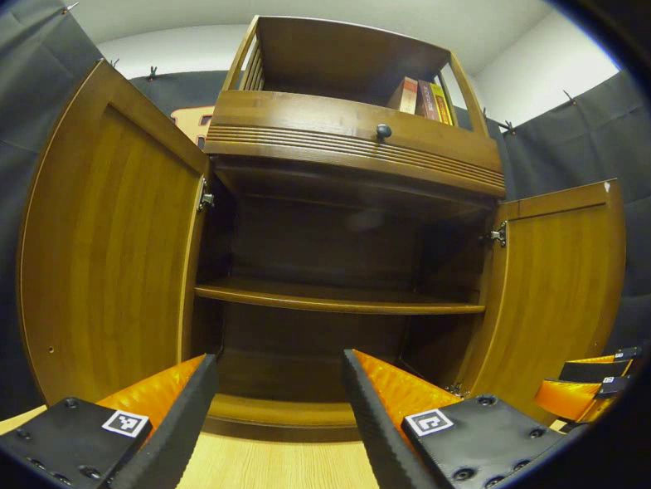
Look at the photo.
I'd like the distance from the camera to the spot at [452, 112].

595 mm

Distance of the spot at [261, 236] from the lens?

703 mm

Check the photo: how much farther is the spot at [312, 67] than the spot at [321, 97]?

301 mm

